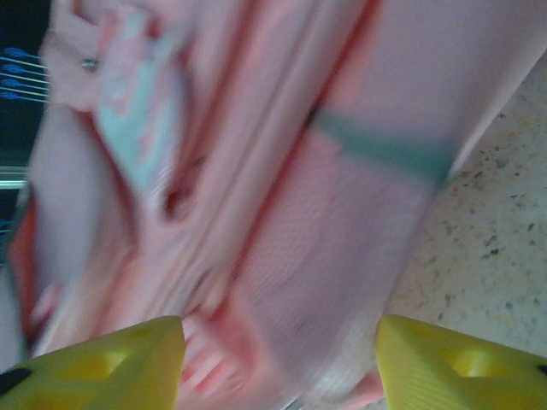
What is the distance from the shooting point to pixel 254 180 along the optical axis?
125 mm

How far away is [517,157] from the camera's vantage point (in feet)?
0.39

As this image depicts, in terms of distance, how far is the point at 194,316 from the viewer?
0.457 ft

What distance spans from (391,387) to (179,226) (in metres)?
0.09

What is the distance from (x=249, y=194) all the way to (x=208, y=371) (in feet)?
0.25

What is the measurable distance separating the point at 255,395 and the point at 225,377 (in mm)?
14

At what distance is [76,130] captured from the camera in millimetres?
203

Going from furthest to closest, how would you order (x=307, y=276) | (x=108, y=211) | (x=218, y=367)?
(x=108, y=211)
(x=218, y=367)
(x=307, y=276)

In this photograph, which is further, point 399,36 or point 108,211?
point 108,211

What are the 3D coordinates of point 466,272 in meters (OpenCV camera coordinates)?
(0.078, 0.026, 0.135)

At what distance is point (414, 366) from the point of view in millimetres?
69

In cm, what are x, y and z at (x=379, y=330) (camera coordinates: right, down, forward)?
(2.8, 3.3, 9.0)

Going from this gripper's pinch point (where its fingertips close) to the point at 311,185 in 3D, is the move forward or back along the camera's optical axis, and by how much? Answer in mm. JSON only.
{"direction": "forward", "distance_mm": 24}

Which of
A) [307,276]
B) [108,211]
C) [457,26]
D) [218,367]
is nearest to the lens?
[457,26]

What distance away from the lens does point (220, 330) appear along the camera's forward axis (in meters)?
0.14

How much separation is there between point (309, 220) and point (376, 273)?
0.092 feet

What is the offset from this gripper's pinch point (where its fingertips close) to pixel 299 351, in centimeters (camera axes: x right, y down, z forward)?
(0.7, 1.4, 1.9)

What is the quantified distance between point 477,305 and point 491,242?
0.03 metres

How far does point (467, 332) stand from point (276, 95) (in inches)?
4.75

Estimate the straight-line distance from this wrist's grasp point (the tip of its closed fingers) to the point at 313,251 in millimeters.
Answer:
31

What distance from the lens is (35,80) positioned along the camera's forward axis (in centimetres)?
48.4

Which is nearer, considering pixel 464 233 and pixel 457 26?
pixel 457 26

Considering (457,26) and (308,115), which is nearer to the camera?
(457,26)

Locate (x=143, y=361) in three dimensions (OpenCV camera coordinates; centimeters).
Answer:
(-2.7, 3.1, 6.8)

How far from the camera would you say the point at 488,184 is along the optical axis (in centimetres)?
12.7

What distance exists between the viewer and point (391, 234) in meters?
0.10

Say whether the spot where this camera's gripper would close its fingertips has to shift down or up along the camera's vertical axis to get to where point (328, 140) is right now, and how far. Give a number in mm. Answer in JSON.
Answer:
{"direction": "up", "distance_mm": 58}
